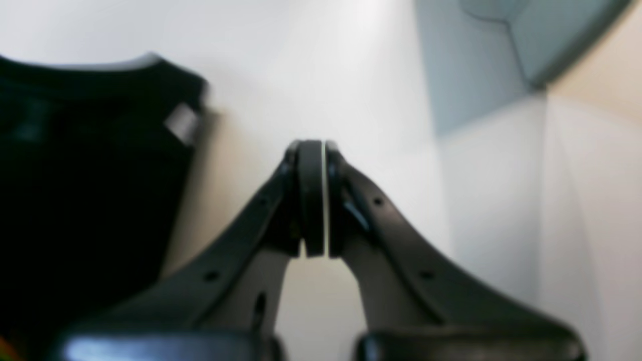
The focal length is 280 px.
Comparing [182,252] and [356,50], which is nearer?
[182,252]

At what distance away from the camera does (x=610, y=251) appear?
0.865 feet

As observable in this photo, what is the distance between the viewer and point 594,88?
350 millimetres

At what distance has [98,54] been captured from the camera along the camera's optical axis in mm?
266

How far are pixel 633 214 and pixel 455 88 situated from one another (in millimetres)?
229

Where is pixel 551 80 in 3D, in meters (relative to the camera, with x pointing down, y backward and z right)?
(-0.114, -0.311, 0.263)

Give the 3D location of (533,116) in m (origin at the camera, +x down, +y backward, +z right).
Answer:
(-0.075, -0.315, 0.244)

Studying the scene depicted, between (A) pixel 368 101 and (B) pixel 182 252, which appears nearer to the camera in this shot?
(B) pixel 182 252

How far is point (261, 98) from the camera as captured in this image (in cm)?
27.2

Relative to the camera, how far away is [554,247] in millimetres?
256

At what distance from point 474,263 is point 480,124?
15.1 centimetres

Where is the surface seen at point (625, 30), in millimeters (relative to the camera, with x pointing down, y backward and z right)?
(-236, -419, 476)

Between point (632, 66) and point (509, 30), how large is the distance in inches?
7.81

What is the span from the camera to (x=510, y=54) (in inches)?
13.79

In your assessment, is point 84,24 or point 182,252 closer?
point 182,252

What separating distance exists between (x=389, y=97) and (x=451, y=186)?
0.367 ft

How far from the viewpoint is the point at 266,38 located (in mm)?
303

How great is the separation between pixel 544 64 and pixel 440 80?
0.12m

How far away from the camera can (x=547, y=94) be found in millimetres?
332

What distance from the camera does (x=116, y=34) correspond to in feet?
0.91
